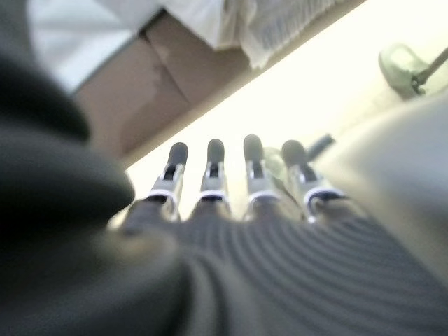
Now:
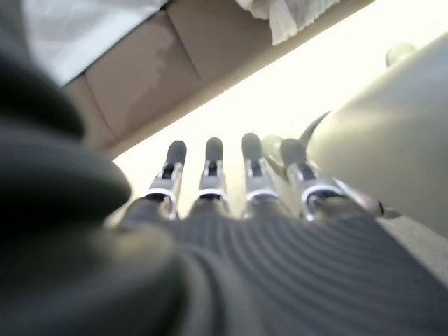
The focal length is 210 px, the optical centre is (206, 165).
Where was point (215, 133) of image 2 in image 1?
hidden
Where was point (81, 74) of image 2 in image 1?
hidden
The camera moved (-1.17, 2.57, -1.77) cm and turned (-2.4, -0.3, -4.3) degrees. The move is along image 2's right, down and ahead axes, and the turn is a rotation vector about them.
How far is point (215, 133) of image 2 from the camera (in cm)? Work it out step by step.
Match in image 1: hidden, so can't triangulate
Depth by eye: about 51.4 cm
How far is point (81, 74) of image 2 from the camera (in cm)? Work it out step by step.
Match in image 1: hidden, so can't triangulate
Depth by eye: about 41.1 cm
